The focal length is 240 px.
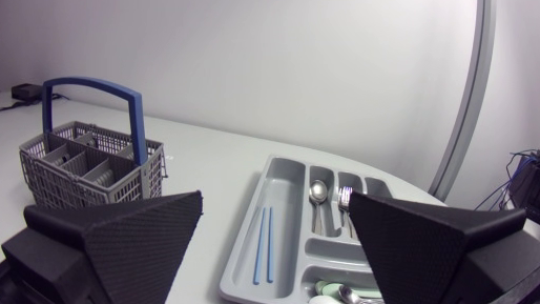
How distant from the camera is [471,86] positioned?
1.610ft

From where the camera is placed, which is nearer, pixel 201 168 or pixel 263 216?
pixel 263 216

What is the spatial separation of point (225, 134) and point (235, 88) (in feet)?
0.502

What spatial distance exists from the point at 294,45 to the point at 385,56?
311 millimetres

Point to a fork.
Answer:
[345, 198]

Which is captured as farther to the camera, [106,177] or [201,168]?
[201,168]

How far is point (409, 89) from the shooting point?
2.385 ft

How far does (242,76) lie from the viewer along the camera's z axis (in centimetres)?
74.5

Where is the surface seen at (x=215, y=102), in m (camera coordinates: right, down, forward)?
(-0.183, -0.165, 0.781)

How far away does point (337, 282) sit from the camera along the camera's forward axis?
0.924 feet

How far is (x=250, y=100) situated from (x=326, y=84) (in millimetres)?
254

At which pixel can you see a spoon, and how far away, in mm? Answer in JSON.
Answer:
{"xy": [317, 193], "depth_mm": 495}

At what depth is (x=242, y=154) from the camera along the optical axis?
0.658 metres

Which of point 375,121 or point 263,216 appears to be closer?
point 263,216

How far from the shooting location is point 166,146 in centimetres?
60.2

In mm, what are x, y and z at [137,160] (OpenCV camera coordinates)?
(-170, 13, 273)

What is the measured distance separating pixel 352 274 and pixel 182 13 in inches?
33.14

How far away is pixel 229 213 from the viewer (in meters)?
0.413

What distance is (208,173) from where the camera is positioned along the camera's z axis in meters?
0.527
